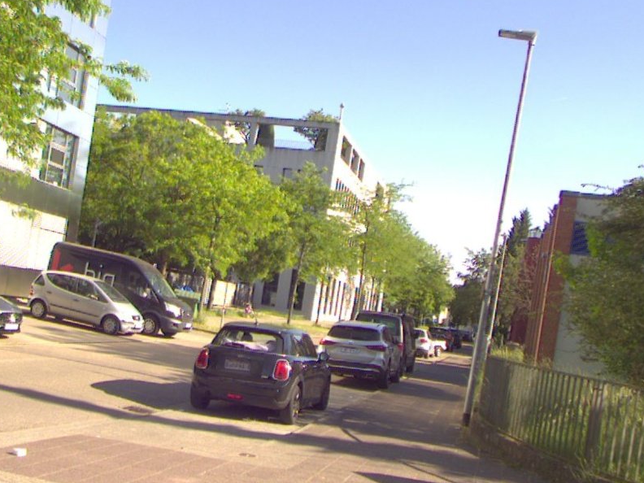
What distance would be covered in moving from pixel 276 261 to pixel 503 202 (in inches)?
1552

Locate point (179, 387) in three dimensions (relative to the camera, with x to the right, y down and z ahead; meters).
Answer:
(-2.68, 2.64, 14.76)

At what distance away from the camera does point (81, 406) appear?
35.4 ft

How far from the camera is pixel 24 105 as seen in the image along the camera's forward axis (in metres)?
17.4

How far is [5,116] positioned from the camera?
1552cm

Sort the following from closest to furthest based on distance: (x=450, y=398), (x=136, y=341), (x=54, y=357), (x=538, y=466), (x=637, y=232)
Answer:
(x=538, y=466) < (x=637, y=232) < (x=54, y=357) < (x=450, y=398) < (x=136, y=341)

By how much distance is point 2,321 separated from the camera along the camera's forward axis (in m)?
17.2

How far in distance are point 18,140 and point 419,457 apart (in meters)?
10.4

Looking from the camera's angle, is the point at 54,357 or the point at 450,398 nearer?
the point at 54,357

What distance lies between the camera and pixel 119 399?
39.6ft

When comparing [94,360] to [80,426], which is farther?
[94,360]

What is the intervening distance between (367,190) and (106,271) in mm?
48992

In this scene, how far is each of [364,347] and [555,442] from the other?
935cm

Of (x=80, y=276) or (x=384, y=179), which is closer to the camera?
(x=80, y=276)

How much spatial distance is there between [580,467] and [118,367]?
30.7ft

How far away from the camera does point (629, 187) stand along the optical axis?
14.2 meters

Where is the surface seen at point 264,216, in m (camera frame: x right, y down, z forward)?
(-2.66, -1.07, 36.71)

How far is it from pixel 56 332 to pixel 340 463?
1492cm

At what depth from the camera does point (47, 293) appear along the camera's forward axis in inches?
967

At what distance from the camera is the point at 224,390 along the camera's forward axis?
39.2 feet

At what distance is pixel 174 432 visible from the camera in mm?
9723

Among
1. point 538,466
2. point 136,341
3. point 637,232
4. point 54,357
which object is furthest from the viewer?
point 136,341

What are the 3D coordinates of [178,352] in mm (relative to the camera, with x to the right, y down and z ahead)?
(-3980, 2965, 21806)
